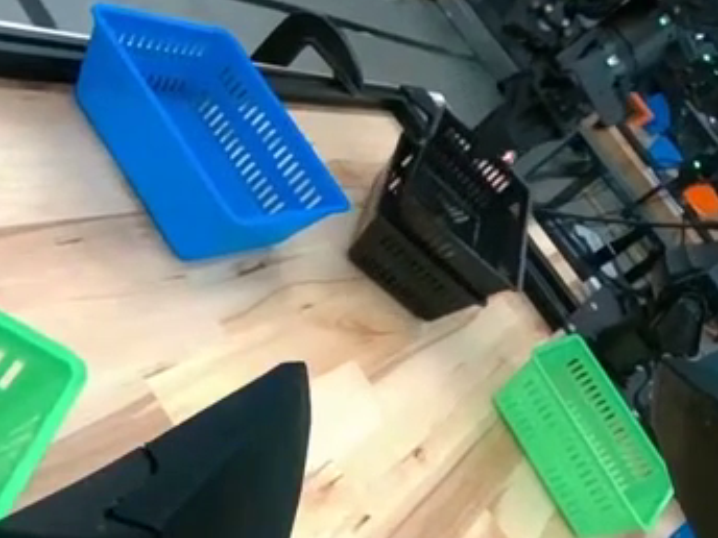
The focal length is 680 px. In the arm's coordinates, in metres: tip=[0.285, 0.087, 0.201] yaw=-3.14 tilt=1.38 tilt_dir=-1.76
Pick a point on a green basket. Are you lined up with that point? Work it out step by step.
Green basket: pixel (591, 453)
Going straight down, the gripper lands: below the image
Gap right in the image ~ 0.310 m
Gap up in the image ~ 0.254 m
Image right, in the arm's axes = (cos(yaw), sin(yaw)) = (cos(-3.14), sin(-3.14)) = (-1.000, -0.002)
Image up, in the arm's axes = (-sin(yaw), cos(yaw)) = (0.002, -1.000)
Move = gap right * image right + gap up * image up = 0.310 * (-1.000, -0.002) + 0.254 * (0.002, -1.000) = (-0.309, -0.255) m
New position = tip + move = (0.285, 0.087) + (-0.309, -0.255) = (-0.024, -0.168) m
Length of the move = sqrt((-0.309)**2 + (-0.255)**2) = 0.401 m
Lined up (within 0.02 m)? 0.401 >= 0.02, so no
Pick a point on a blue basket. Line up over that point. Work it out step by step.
Blue basket: pixel (142, 96)
Going straight down, the gripper lands: below the image
Gap right in the image ~ -0.075 m
Gap up in the image ~ 0.270 m
Image right, in the arm's axes = (cos(yaw), sin(yaw)) = (cos(-3.14), sin(-3.14)) = (-1.000, -0.002)
Image up, in the arm's axes = (-sin(yaw), cos(yaw)) = (0.002, -1.000)
Move = gap right * image right + gap up * image up = -0.075 * (-1.000, -0.002) + 0.270 * (0.002, -1.000) = (0.076, -0.270) m
New position = tip + move = (0.285, 0.087) + (0.076, -0.270) = (0.361, -0.183) m
Length of the move = sqrt(0.076**2 + (-0.270)**2) = 0.280 m
Lined up already (within 0.02 m)? 0.280 >= 0.02, so no
